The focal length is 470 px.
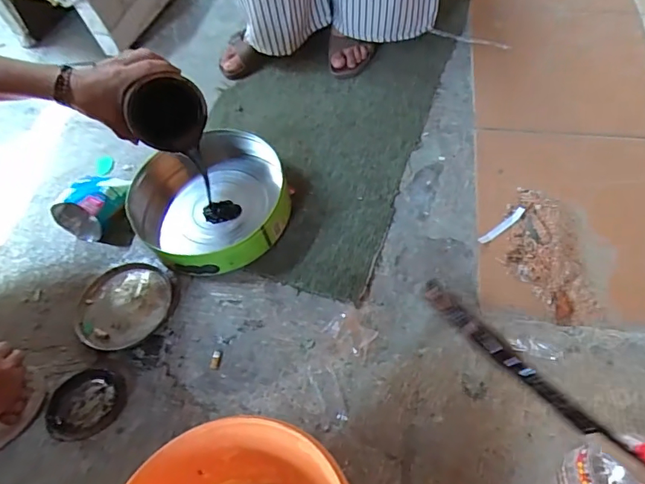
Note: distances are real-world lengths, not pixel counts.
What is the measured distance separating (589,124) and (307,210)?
0.560 meters

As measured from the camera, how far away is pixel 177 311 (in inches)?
30.76

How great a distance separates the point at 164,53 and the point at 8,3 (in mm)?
369

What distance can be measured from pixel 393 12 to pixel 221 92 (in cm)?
40.2

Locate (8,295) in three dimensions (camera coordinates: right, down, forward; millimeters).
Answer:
(-522, 89, 853)

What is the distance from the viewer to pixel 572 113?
871mm

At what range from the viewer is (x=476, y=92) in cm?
93.9

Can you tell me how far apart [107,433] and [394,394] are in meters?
0.391

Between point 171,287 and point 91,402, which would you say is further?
point 171,287

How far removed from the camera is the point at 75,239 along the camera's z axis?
88.8 cm

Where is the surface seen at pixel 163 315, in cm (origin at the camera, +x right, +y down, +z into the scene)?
(-24.7, 11.5, 77.7)

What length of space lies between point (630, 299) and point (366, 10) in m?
0.752

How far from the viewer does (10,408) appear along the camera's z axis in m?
0.689

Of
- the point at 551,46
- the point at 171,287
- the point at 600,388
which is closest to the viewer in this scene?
the point at 600,388

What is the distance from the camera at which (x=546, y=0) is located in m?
1.021

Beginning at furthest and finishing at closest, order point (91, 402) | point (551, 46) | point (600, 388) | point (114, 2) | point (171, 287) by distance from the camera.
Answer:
point (114, 2) > point (551, 46) > point (171, 287) > point (91, 402) > point (600, 388)

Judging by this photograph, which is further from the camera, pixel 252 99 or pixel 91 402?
pixel 252 99

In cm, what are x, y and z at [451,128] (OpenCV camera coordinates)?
(25.0, -22.0, 89.7)

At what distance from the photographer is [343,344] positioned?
2.301 feet

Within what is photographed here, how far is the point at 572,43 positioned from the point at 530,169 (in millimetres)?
351

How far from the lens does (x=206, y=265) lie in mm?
779

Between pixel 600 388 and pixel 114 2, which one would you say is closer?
pixel 600 388

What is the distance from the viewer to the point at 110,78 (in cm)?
64.4
